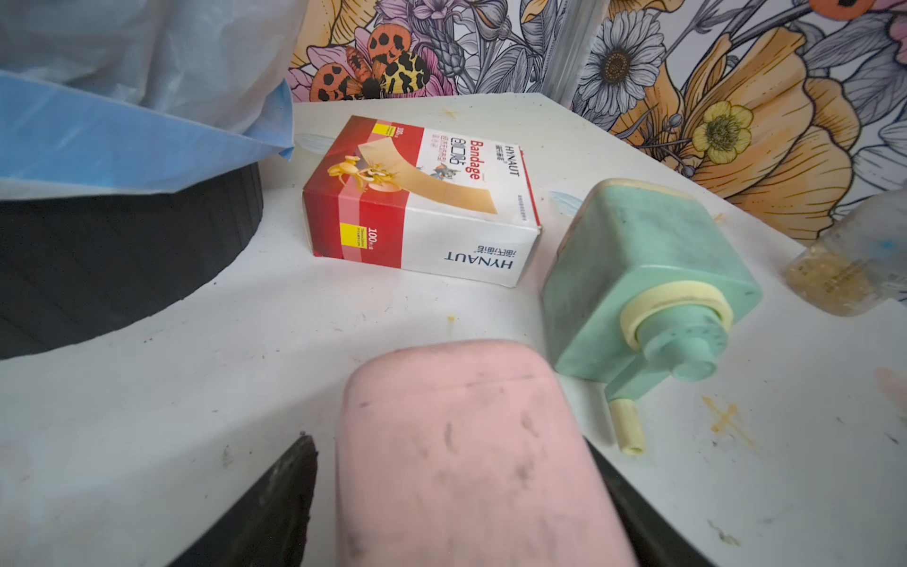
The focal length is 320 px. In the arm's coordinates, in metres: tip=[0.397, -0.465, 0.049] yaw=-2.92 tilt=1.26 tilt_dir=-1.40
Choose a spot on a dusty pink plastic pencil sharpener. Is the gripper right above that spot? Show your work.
Dusty pink plastic pencil sharpener: at (466, 501)
Going straight down, the gripper lands at: (444, 454)
Offset right in the picture ≈ -0.002 m
Offset up in the picture ≈ -0.019 m
Picture right, in the arm's axes = (cos(yaw), sin(yaw)) = (cos(-2.92), sin(-2.92)) = (-0.976, -0.220)
Picture up, in the arm's axes = (-sin(yaw), cos(yaw)) = (0.220, -0.976)
Move = offset right × picture right + offset up × picture up = -0.002 × (-0.976, -0.220) + (-0.019) × (0.220, -0.976) = (-0.002, 0.019) m
Goal = tip + move = (0.397, -0.465) + (-0.002, 0.019) = (0.395, -0.446) m
Length of the move = √((-0.002)² + 0.019²) = 0.019 m
Lined up (within 0.02 m)? 0.019 < 0.02, so yes
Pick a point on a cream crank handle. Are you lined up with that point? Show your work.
Cream crank handle: at (628, 428)
Going straight down, the gripper lands at: (444, 454)
Offset right in the picture ≈ 0.083 m
Offset up in the picture ≈ 0.020 m
Picture right, in the arm's axes = (cos(yaw), sin(yaw)) = (cos(-2.92), sin(-2.92)) = (-0.976, -0.220)
Picture up, in the arm's axes = (-sin(yaw), cos(yaw)) = (0.220, -0.976)
Move = offset right × picture right + offset up × picture up = 0.083 × (-0.976, -0.220) + 0.020 × (0.220, -0.976) = (-0.077, -0.038) m
Goal = tip + move = (0.397, -0.465) + (-0.077, -0.038) = (0.320, -0.503) m
Length of the move = √((-0.077)² + (-0.038)²) = 0.086 m
Lined up (within 0.02 m)? 0.086 ≥ 0.02, so no
